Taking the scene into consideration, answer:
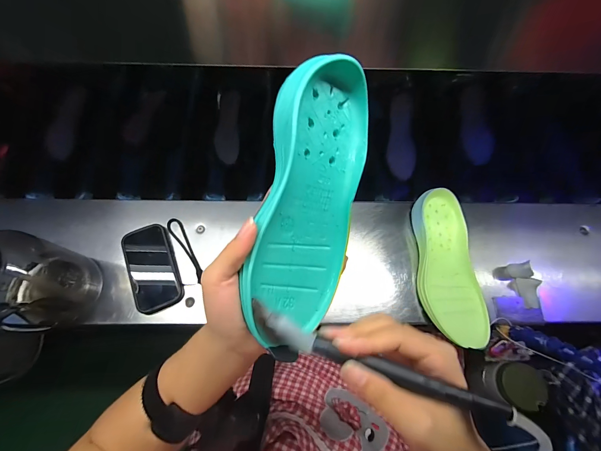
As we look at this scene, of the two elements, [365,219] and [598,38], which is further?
[598,38]

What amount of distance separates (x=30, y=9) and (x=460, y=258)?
81.4 centimetres

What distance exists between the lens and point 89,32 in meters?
0.512

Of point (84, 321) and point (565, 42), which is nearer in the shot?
point (84, 321)

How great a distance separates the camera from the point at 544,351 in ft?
1.404

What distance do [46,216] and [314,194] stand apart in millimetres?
621

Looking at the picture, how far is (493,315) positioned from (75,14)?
89.9cm

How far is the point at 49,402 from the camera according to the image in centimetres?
114.0

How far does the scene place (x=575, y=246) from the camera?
0.574 meters

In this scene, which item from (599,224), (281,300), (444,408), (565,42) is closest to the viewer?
(444,408)

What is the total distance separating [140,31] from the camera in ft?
1.849

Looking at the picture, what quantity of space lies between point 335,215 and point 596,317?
60.7cm

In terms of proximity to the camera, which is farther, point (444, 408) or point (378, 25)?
point (378, 25)

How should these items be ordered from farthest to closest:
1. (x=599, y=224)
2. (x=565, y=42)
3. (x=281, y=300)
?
(x=565, y=42) → (x=599, y=224) → (x=281, y=300)

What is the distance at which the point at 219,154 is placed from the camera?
65.1 cm

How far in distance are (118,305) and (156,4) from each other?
1.865 feet

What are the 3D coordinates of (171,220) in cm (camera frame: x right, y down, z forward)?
(-25.2, -1.1, 55.4)

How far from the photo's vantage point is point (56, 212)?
0.579 m

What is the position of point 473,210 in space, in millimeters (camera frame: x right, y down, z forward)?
(349, -30, 574)

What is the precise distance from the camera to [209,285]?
0.201m

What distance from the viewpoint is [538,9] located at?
61.5 cm

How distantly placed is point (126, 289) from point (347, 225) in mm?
447

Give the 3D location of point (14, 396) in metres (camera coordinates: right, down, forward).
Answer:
(-1.077, 0.644, 1.070)
